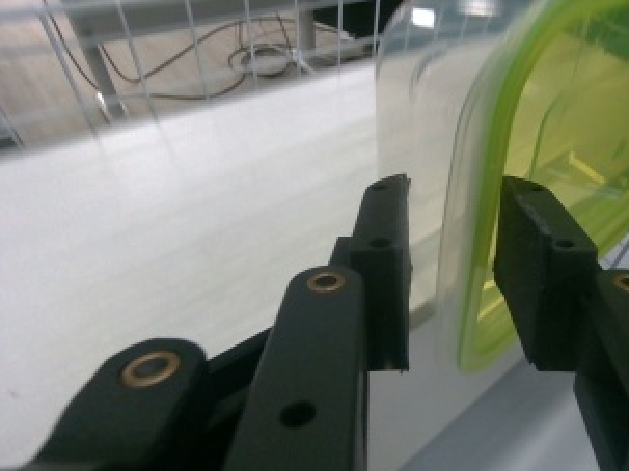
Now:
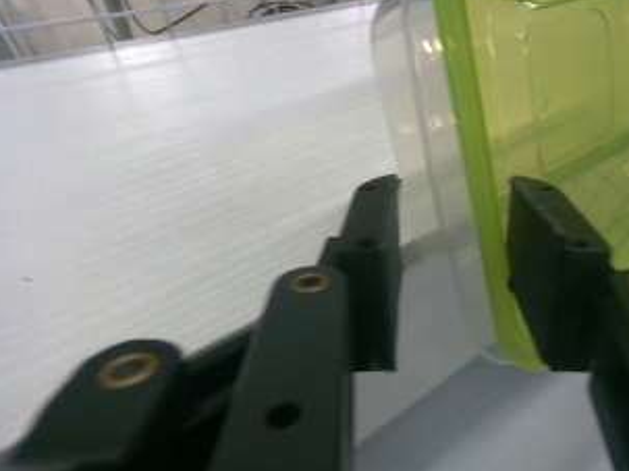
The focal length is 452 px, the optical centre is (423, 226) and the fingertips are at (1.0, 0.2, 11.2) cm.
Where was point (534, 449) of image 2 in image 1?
out of view
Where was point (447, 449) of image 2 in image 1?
out of view
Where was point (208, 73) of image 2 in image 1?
[191, 153]
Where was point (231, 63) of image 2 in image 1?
[214, 141]
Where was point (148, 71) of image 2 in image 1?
[132, 157]
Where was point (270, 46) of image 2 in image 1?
[252, 122]
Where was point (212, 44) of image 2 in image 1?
[195, 124]
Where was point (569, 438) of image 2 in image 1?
out of view
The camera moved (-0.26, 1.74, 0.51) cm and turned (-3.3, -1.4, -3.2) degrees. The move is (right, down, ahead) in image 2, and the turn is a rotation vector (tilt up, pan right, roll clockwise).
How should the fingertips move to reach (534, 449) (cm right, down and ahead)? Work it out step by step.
In image 1: out of view, so can't triangulate
Estimated depth ~ 30.4 cm
Right of the camera = (x - centre x) * depth / focal length = (534 - 423) * 30.4 / 452 = 7.5 cm
Down from the camera = (y - centre y) * depth / focal length = (449 - 226) * 30.4 / 452 = 15.0 cm
From the fingertips = (right, down, depth) - fingertips = (7.5, 15.0, 30.4) - (1.0, 0.2, 11.2) = (6.5, 14.8, 19.2) cm
If I closed now, would that point be between the fingertips? no
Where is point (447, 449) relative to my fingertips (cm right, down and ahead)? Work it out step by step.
In image 1: out of view, so can't triangulate
Estimated depth ~ 29.5 cm
Right of the camera = (x - centre x) * depth / focal length = (447 - 423) * 29.5 / 452 = 1.6 cm
Down from the camera = (y - centre y) * depth / focal length = (449 - 226) * 29.5 / 452 = 14.6 cm
From the fingertips = (right, down, depth) - fingertips = (1.6, 14.6, 29.5) - (1.0, 0.2, 11.2) = (0.6, 14.4, 18.3) cm
If I closed now, would that point be between the fingertips? no
